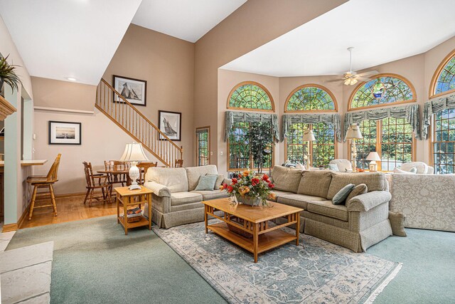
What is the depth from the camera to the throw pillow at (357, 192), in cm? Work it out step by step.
Edge pixels: (345, 200), (367, 188)
True size parallel to the image plane ≈ 33.6 cm
Size in the image = √((367 - 345)² + (200 - 188)²) = 25 px
Focal length ≈ 230 px
Depth = focal length · true size / size in the image = 230 · 33.6 / 25 = 309.1 cm
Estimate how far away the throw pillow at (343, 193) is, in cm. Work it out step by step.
Edge pixels: (352, 183), (334, 204)
True size parallel to the image plane ≈ 37.4 cm
Size in the image = √((352 - 334)² + (204 - 183)²) = 28 px
Depth = focal length · true size / size in the image = 230 · 37.4 / 28 = 307.2 cm
